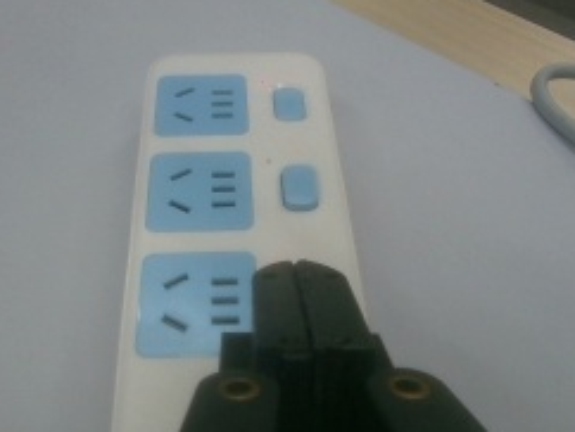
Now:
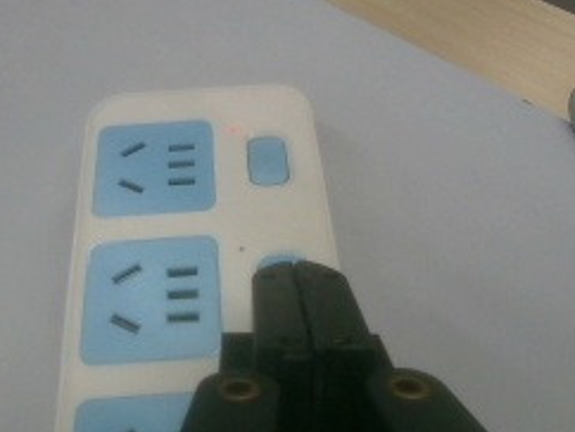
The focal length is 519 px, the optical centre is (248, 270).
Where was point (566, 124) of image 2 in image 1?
[528, 102]
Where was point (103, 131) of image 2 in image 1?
[161, 79]
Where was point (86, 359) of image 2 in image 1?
[151, 228]
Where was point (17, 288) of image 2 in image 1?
[83, 201]
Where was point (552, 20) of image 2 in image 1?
[524, 31]
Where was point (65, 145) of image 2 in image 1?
[121, 101]
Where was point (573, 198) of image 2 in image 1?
[531, 156]
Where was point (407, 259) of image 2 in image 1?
[396, 194]
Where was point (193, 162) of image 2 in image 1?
[231, 103]
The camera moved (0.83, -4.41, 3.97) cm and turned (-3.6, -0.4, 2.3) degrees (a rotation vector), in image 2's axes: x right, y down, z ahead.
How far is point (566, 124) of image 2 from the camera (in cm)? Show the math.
Same point in image 1: (528, 102)
Lens distortion: small
Without the rotation = (528, 102) rotated by (3.6, 0.4, -2.3) degrees = (532, 53)
Shift in y = 53 − 124 = -71 px
Pixels from centre = 53 − 270 = -217 px
Depth = (focal length × move down − pixels from centre × move ahead) ÷ shift = (519 × (-4.41) − (-217) × 3.97) ÷ (-71) = (-2288.79 − (-861.49)) ÷ (-71) = -1427.3 ÷ (-71) = 20.1 cm
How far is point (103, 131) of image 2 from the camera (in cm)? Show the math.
Same point in image 1: (161, 79)
Lens distortion: small
Without the rotation = (161, 79) rotated by (3.6, 0.4, -2.3) degrees = (154, 45)
Shift in y = 45 − 131 = -86 px
Pixels from centre = 45 − 270 = -225 px
Depth = (focal length × move down − pixels from centre × move ahead) ÷ shift = (519 × (-4.41) − (-225) × 3.97) ÷ (-86) = (-2288.79 − (-893.25)) ÷ (-86) = -1395.54 ÷ (-86) = 16.2 cm
